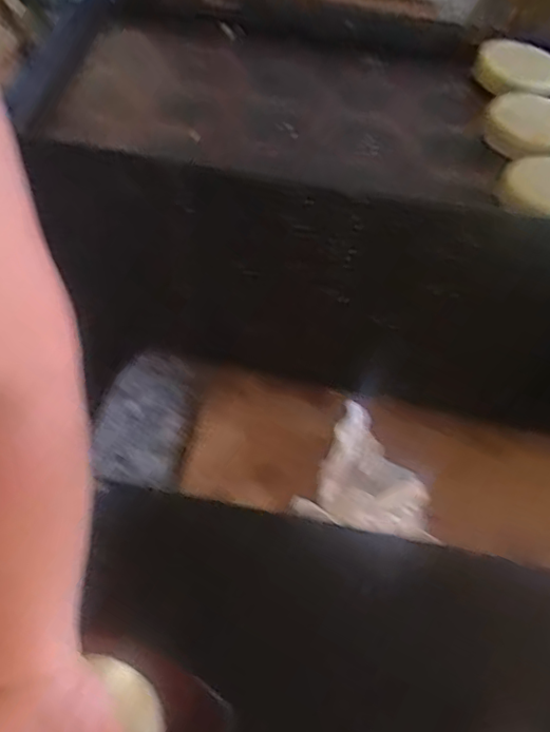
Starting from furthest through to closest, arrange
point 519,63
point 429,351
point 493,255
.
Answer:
1. point 519,63
2. point 429,351
3. point 493,255

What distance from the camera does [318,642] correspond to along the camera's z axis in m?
0.553

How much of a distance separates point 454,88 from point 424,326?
29.4cm

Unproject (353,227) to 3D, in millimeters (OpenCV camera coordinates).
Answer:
(67, -118, 574)

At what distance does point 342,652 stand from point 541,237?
0.415 metres

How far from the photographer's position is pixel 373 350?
0.674 m

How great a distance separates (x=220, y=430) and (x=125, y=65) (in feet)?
1.337

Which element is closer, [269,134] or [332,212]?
[332,212]

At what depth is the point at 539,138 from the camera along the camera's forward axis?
2.201 ft

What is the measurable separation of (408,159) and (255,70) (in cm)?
23.2

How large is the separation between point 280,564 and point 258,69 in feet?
1.855

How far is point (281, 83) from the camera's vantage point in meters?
0.739

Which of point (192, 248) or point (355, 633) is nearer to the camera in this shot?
point (355, 633)

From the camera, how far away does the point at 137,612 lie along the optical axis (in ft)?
1.864

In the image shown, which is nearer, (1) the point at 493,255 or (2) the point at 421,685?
(2) the point at 421,685

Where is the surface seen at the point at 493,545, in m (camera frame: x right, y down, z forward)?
(0.221, 0.186, 0.615)

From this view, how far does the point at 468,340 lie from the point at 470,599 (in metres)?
0.270

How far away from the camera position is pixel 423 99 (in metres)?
0.748

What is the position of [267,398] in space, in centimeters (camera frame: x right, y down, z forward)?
(-1.0, 3.9, 67.7)

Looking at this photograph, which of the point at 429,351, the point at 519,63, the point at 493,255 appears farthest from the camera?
the point at 519,63

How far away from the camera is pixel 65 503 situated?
0.314 m

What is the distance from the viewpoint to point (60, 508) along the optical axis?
0.313 m

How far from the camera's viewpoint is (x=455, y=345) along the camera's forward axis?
672 mm
